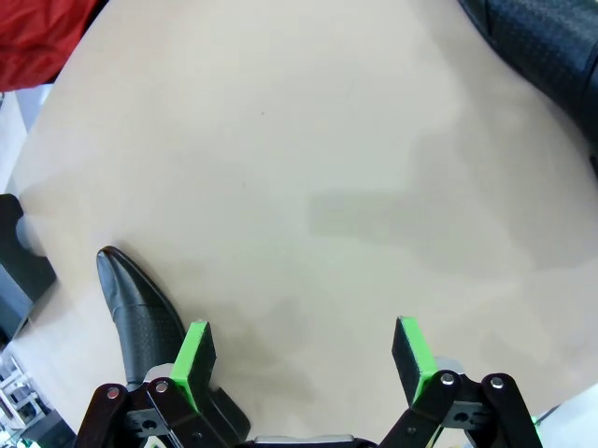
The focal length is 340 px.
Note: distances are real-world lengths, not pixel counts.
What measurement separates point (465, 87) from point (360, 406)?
29.5 cm

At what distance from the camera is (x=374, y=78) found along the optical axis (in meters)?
0.217

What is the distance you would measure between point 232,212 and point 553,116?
0.264 meters

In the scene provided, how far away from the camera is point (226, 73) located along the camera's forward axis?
24.8 cm

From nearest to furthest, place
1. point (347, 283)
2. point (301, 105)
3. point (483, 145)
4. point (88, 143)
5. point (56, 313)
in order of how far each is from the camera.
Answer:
point (483, 145) → point (301, 105) → point (347, 283) → point (88, 143) → point (56, 313)

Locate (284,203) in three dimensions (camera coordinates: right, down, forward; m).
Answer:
(-0.012, -0.022, 0.265)

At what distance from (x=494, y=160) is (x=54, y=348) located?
0.714 meters

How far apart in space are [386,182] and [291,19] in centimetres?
14.3

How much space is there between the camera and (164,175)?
294 mm

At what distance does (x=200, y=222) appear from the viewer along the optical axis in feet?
0.969

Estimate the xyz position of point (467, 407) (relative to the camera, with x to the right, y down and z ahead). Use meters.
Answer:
(0.050, 0.053, 0.083)

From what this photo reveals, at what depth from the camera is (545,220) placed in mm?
203

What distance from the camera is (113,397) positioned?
0.267ft

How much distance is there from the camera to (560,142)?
184 millimetres

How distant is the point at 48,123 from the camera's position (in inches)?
13.19

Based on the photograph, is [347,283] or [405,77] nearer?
[405,77]

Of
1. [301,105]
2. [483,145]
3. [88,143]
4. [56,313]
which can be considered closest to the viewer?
[483,145]

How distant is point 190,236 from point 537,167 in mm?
295

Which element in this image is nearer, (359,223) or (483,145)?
(483,145)

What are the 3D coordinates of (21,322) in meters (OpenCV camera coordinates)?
(-0.447, 0.148, 0.397)

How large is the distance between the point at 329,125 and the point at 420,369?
0.185 meters

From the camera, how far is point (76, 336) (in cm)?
44.1

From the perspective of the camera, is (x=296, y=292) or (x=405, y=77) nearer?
(x=405, y=77)
